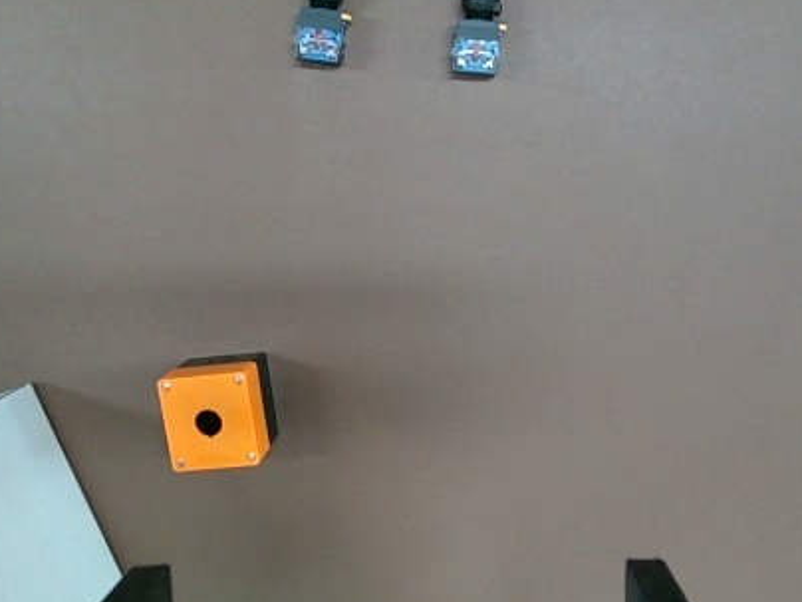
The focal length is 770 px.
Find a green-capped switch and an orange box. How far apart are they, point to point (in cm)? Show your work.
Green-capped switch: at (326, 8), depth ≈ 58.9 cm
Orange box: at (219, 410), depth ≈ 60.3 cm
Offset across the image ≈ 32.2 cm
Depth offset = 60.3 - 58.9 = 1.4 cm
Total distance = √(offset across the image² + depth offset²) = √(32.2² + 1.4²) = 32.2 cm
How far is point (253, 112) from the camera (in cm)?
62.4
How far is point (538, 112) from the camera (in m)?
0.617
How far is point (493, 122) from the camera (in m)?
0.619
